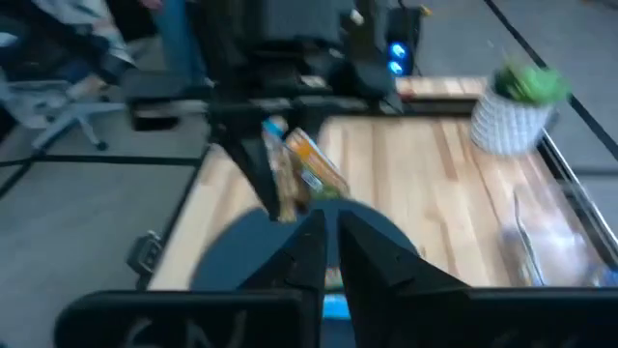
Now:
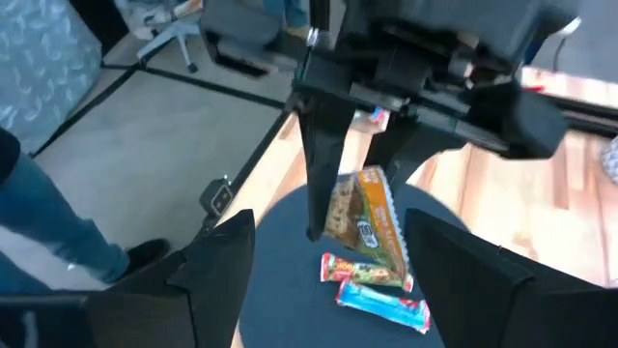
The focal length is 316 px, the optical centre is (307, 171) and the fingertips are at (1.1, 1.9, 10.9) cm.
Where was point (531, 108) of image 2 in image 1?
[364, 69]
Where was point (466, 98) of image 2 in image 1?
[327, 81]
